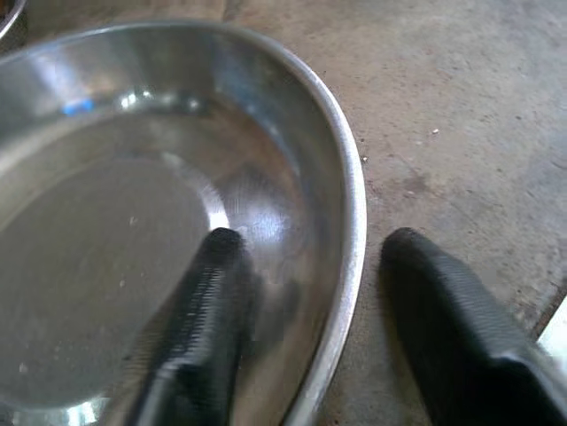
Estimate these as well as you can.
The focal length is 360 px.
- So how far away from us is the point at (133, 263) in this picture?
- It's about 12.6 cm away.
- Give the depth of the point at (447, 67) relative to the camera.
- 14.8 cm from the camera.
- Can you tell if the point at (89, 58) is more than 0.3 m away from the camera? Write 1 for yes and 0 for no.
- 0
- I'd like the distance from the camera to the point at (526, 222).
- Roughly 10.6 cm from the viewpoint.
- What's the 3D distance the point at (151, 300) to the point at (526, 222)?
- About 11.9 cm.
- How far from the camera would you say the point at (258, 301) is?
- Roughly 10.6 cm from the viewpoint.
